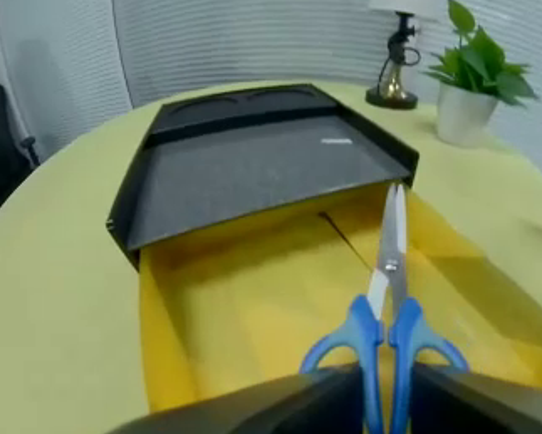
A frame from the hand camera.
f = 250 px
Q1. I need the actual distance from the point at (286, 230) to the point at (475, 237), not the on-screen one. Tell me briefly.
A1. That's roughly 18.4 centimetres.

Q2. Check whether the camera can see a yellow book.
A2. No

